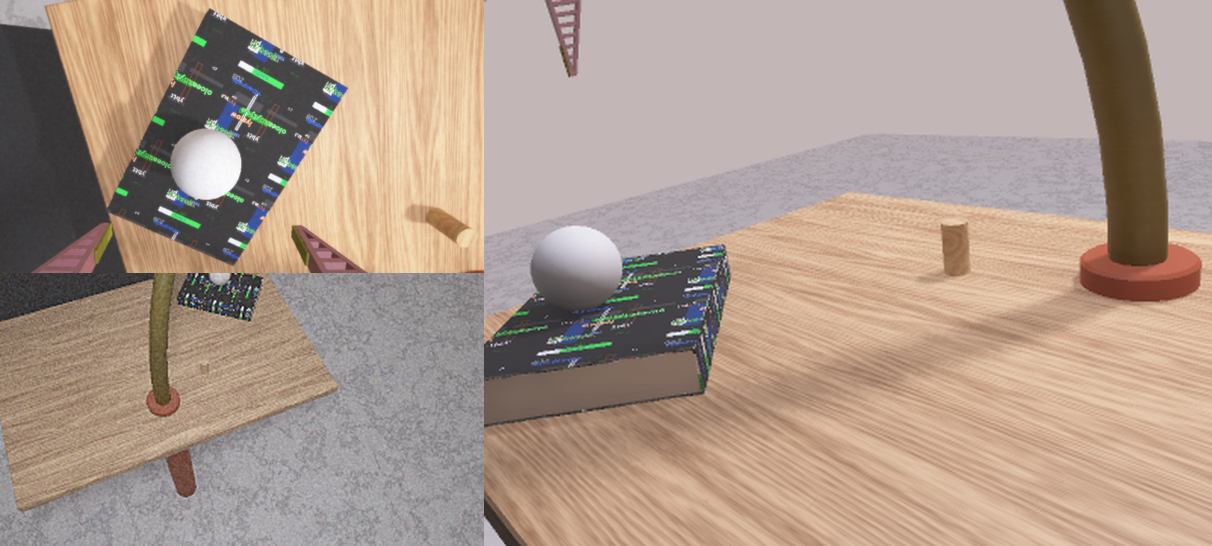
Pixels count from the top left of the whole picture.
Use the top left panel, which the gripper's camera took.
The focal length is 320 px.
Question: Would the spot at (296, 194) be farther from the viewpoint than the book at (241, 107)? (yes/no)
Answer: Yes

Question: Is it the cylinder at (451, 228) or the ball at (206, 164) that's closer to the camera?
Answer: ball

Question: Camera-to-spot at (471, 242) range (centimeters)?
Answer: 40.6

